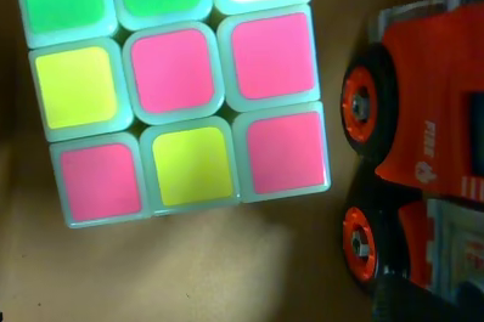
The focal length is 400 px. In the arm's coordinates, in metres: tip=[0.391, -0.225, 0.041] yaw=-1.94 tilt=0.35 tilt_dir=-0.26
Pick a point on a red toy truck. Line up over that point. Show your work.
Red toy truck: pixel (479, 157)
Spot straight below the gripper: (191, 236)
Gap right in the image ≈ 0.069 m
Gap up in the image ≈ 0.035 m
Image right, in the arm's axes = (cos(yaw), sin(yaw)) = (cos(-1.94), sin(-1.94)) = (-0.361, -0.933)
Image up, in the arm's axes = (-sin(yaw), cos(yaw)) = (0.933, -0.361)
Move = gap right * image right + gap up * image up = 0.069 * (-0.361, -0.933) + 0.035 * (0.933, -0.361) = (0.008, -0.077) m
New position = tip + move = (0.391, -0.225) + (0.008, -0.077) = (0.399, -0.302) m
Length of the move = sqrt(0.008^2 + (-0.077)^2) = 0.077 m
Lined up already (within 0.02 m)? 0.077 >= 0.02, so no
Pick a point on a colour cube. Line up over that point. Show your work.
Colour cube: pixel (176, 78)
Spot straight below the gripper: (191, 236)
Gap right in the image ≈ -0.003 m
Gap up in the image ≈ 0.051 m
Image right, in the arm's axes = (cos(yaw), sin(yaw)) = (cos(-1.94), sin(-1.94)) = (-0.361, -0.933)
Image up, in the arm's axes = (-sin(yaw), cos(yaw)) = (0.933, -0.361)
Move = gap right * image right + gap up * image up = -0.003 * (-0.361, -0.933) + 0.051 * (0.933, -0.361) = (0.049, -0.016) m
New position = tip + move = (0.391, -0.225) + (0.049, -0.016) = (0.440, -0.241) m
Length of the move = sqrt(0.049^2 + (-0.016)^2) = 0.052 m
Lined up already (within 0.02 m)? 0.052 >= 0.02, so no
